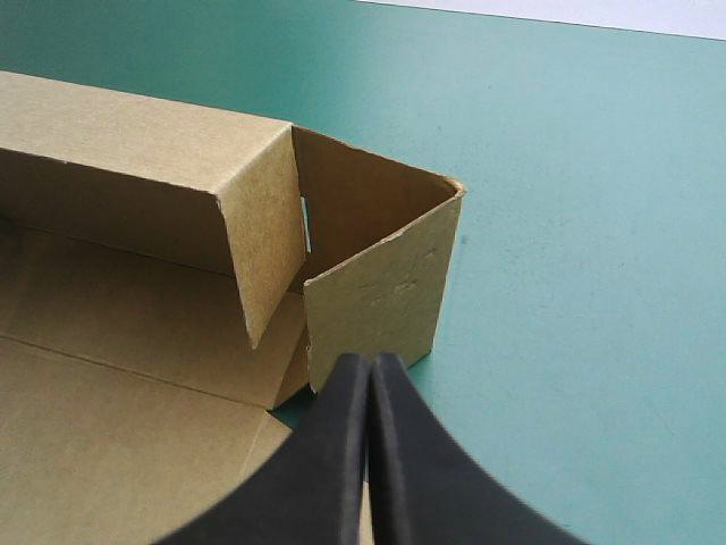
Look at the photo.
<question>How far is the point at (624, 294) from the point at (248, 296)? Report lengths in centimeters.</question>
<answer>about 30.1 cm</answer>
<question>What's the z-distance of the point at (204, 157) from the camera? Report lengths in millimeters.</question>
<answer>about 316 mm</answer>
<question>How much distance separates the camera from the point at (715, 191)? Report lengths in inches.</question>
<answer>about 20.7 in</answer>
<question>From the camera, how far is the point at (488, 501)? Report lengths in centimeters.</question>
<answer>about 6.9 cm</answer>
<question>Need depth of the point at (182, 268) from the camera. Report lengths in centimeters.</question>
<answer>about 46.6 cm</answer>
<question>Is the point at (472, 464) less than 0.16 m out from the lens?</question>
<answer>yep</answer>
